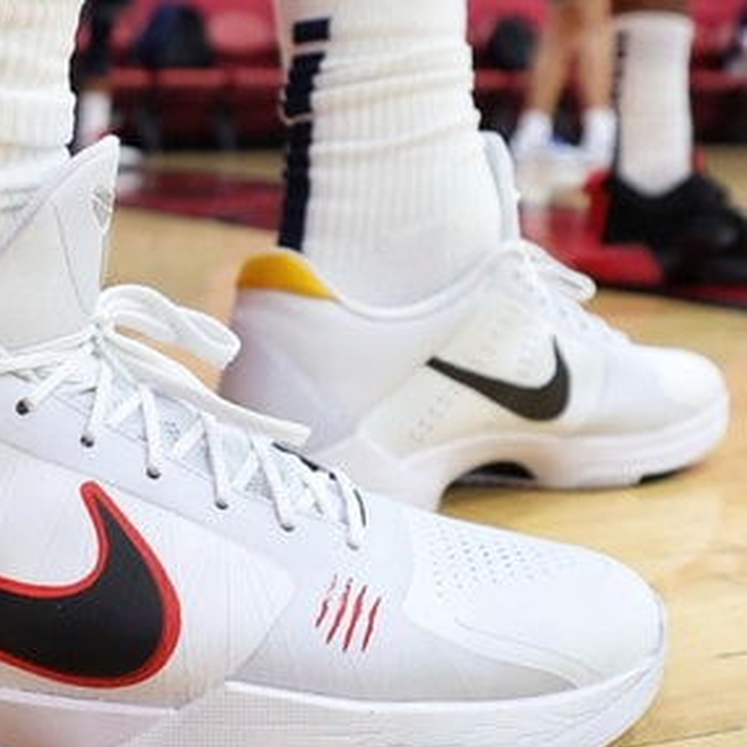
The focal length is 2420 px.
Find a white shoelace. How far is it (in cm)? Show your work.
Pixel: (176, 400)
Edge pixels: (45, 343), (364, 521)
Size in the image = √((364 − 45)² + (521 − 343)²) = 365 px
True size ≈ 10.5 cm
Depth = focal length × true size / size in the image = 2420 × 10.5 / 365 = 69.6 cm
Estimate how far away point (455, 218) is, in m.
0.937
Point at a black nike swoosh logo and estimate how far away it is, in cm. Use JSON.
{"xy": [14, 609], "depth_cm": 67.0}
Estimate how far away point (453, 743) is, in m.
0.679
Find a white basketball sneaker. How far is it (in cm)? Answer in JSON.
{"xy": [58, 573], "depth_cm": 67.0}
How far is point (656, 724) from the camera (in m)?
0.734
